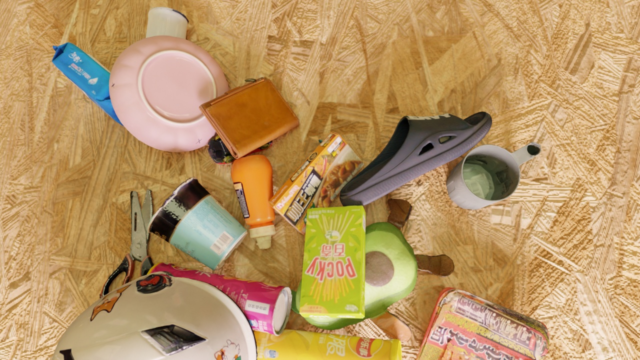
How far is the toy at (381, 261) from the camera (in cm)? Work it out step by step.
Endpoints: (408, 201), (323, 329)
Real size ≈ 23.0 cm
Size in the image = √((408 − 323)² + (329 − 201)²) = 154 px
Focal length ≈ 460 px
Distance from the camera = focal length × real size / size in the image = 460 × 23.0 / 154 = 68.7 cm
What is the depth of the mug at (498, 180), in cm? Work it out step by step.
Endpoints: (533, 142), (466, 209)
Real size ≈ 14.4 cm
Size in the image = √((533 − 466)² + (209 − 142)²) = 95 px
Distance from the camera = focal length × real size / size in the image = 460 × 14.4 / 95 = 69.7 cm
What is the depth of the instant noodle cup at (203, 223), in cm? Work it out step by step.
Endpoints: (165, 200), (229, 255)
Real size ≈ 13.0 cm
Size in the image = √((229 − 165)² + (255 − 200)²) = 84 px
Distance from the camera = focal length × real size / size in the image = 460 × 13.0 / 84 = 71.2 cm
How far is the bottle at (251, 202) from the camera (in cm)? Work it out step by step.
Endpoints: (254, 154), (260, 249)
Real size ≈ 15.1 cm
Size in the image = √((260 − 254)² + (249 − 154)²) = 95 px
Distance from the camera = focal length × real size / size in the image = 460 × 15.1 / 95 = 73.1 cm
